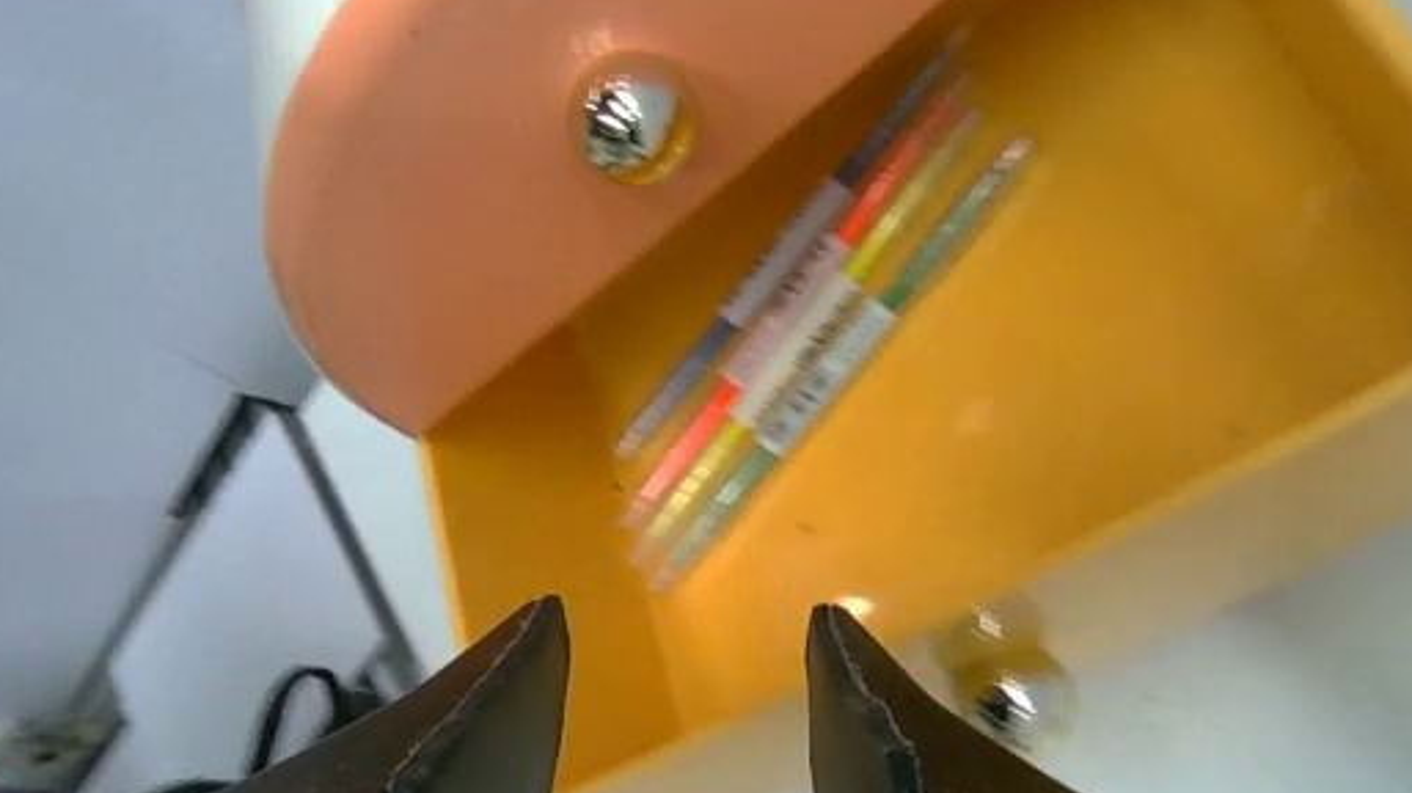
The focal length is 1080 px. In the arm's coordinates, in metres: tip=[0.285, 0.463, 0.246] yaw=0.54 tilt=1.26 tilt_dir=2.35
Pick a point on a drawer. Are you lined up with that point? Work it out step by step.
Drawer: pixel (1270, 307)
Where the gripper would land if it went straight down: (1149, 739)
Error right in the picture ≈ 0.063 m
Error up in the picture ≈ 0.080 m
Picture right, in the arm's axes = (cos(yaw), sin(yaw)) = (cos(0.54), sin(0.54)) = (0.858, 0.514)
Picture up, in the arm's axes = (-sin(yaw), cos(yaw)) = (-0.514, 0.858)
Move = error right * picture right + error up * picture up = 0.063 * (0.858, 0.514) + 0.080 * (-0.514, 0.858) = (0.013, 0.101) m
Target = tip + move = (0.285, 0.463) + (0.013, 0.101) = (0.298, 0.564) m
Distance to move = sqrt(0.013^2 + 0.101^2) = 0.102 m
Lined up (within 0.02 m)? 0.102 >= 0.02, so no
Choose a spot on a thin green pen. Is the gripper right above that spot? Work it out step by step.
Thin green pen: pixel (813, 397)
Where the gripper would land if it went straight down: (1149, 739)
Error right in the picture ≈ -0.049 m
Error up in the picture ≈ 0.084 m
Picture right, in the arm's axes = (cos(yaw), sin(yaw)) = (cos(0.54), sin(0.54)) = (0.858, 0.514)
Picture up, in the arm's axes = (-sin(yaw), cos(yaw)) = (-0.514, 0.858)
Move = error right * picture right + error up * picture up = -0.049 * (0.858, 0.514) + 0.084 * (-0.514, 0.858) = (-0.085, 0.047) m
Target = tip + move = (0.285, 0.463) + (-0.085, 0.047) = (0.200, 0.510) m
Distance to move = sqrt((-0.085)^2 + 0.047^2) = 0.097 m
Lined up (within 0.02 m)? 0.097 >= 0.02, so no
